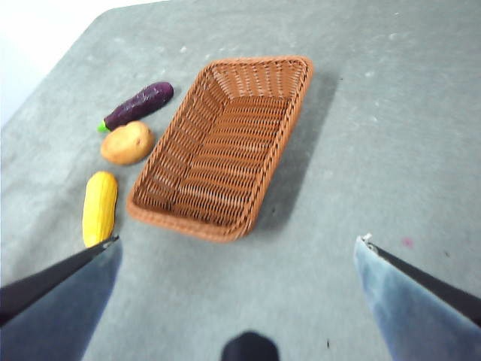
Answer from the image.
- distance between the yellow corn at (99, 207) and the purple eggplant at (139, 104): 0.22m
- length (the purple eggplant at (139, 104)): 0.15m
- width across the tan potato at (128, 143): 0.09m
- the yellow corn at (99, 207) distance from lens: 0.51m
